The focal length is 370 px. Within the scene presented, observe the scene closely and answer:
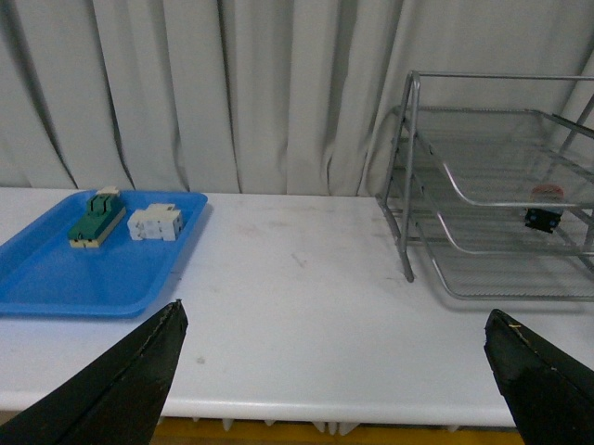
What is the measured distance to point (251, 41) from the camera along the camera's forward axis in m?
0.598

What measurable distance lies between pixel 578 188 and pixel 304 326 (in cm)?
52.8

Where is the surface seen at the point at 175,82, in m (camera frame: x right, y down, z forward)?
(-0.208, -0.250, 0.635)

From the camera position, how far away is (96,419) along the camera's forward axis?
6.4 cm

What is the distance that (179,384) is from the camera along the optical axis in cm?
38.4

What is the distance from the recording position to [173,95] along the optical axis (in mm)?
663

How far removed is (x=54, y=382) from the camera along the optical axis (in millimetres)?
387

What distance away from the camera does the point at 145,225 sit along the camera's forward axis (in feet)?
2.001

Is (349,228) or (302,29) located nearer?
(302,29)

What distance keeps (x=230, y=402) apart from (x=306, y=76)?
506 mm

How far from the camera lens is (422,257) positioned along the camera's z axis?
588 millimetres

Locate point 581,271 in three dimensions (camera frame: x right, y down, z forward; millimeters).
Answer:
(437, 66, 562)

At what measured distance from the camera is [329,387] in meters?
0.384

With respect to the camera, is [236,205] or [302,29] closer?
[302,29]

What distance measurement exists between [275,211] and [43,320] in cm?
40.5

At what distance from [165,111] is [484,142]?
585 mm

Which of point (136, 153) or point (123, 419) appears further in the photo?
point (136, 153)

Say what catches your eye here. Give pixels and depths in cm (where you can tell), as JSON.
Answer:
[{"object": "flat blue tray", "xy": [56, 279], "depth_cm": 53.3}, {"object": "white breaker", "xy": [155, 223], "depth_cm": 60.9}, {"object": "button", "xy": [540, 220]}, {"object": "green-and-cream switch block", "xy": [96, 220], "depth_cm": 62.0}]
